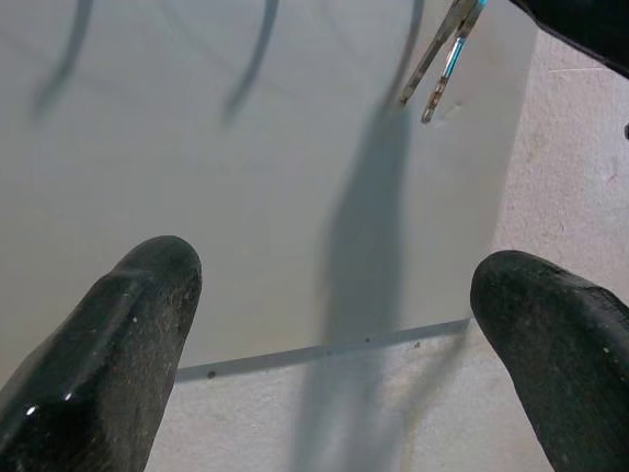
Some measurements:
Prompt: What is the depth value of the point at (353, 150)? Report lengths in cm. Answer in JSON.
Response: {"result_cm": 19.4}

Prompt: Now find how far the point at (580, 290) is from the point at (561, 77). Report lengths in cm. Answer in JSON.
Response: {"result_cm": 19.2}

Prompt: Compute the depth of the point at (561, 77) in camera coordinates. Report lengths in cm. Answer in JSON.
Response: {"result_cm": 22.5}

